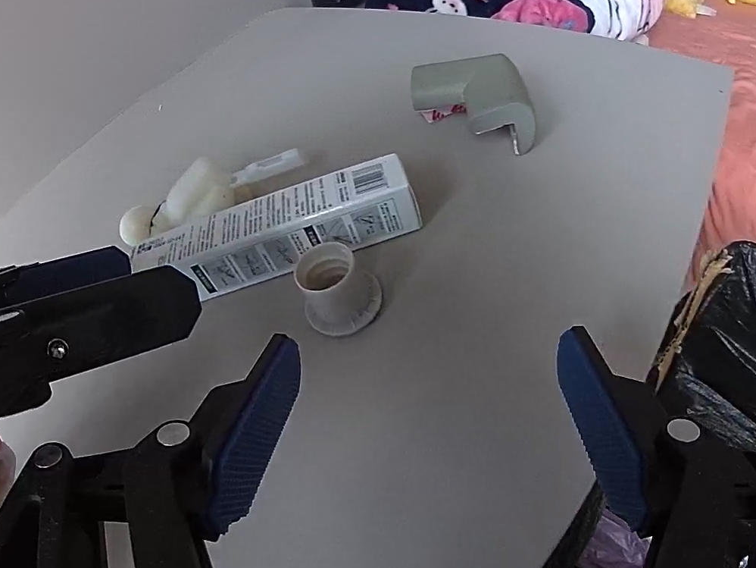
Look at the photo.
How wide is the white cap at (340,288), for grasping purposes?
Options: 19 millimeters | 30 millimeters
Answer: 30 millimeters
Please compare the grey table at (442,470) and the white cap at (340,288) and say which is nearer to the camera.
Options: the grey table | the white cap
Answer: the grey table
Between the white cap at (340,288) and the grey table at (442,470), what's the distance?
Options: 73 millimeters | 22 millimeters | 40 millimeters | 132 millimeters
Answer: 73 millimeters
